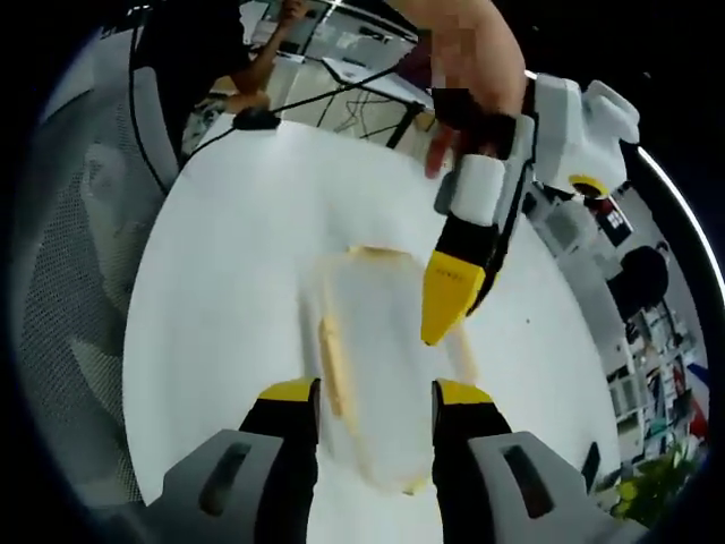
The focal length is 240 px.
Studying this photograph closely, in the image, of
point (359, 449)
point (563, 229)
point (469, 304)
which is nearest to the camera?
point (469, 304)

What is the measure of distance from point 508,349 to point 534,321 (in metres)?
0.157

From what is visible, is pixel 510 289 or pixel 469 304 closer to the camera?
pixel 469 304

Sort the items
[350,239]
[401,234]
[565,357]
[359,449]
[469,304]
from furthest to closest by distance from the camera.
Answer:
[565,357] > [401,234] > [350,239] > [359,449] > [469,304]

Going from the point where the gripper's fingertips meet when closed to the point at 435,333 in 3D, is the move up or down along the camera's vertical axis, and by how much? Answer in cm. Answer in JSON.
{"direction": "up", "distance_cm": 2.7}

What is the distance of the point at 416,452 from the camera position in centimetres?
17.8

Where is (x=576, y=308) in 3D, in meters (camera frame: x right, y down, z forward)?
(0.759, 0.121, 0.652)

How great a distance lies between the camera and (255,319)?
0.190 meters

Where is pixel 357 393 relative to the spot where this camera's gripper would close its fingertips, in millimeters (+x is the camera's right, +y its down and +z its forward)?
(-25, 48, 65)

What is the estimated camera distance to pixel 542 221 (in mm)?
1959

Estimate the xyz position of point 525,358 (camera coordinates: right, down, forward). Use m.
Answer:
(0.257, 0.139, 0.329)

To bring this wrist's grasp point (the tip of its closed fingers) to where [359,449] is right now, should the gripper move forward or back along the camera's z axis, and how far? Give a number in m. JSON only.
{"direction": "forward", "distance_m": 0.035}

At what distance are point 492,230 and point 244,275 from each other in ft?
0.684

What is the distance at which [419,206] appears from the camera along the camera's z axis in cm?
43.8

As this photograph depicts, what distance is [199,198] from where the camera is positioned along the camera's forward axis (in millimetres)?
226

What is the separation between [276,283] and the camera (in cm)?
21.9

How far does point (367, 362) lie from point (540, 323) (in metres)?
0.430

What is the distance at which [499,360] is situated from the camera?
0.297 meters

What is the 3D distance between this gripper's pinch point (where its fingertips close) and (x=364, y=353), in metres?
0.096

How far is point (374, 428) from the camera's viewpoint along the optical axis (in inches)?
7.05

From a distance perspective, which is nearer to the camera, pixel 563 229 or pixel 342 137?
pixel 342 137

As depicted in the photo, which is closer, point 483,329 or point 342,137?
point 483,329

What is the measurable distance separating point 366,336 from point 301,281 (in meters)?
0.084

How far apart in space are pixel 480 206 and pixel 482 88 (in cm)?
7.8

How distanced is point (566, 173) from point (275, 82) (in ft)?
8.126

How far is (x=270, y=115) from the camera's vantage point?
36.9 cm

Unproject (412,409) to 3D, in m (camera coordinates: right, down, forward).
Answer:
(0.039, 0.129, 0.205)
